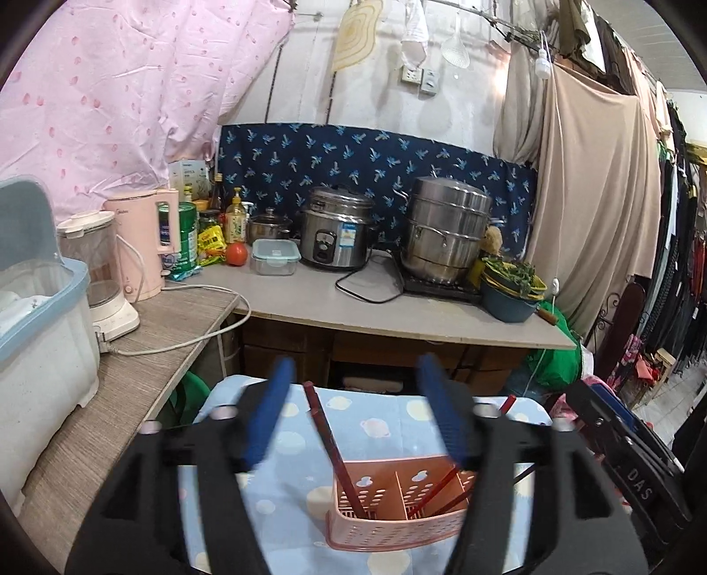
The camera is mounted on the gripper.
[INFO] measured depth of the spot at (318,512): 25.2 cm
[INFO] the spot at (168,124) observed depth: 62.9 cm
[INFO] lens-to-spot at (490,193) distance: 105.3 cm
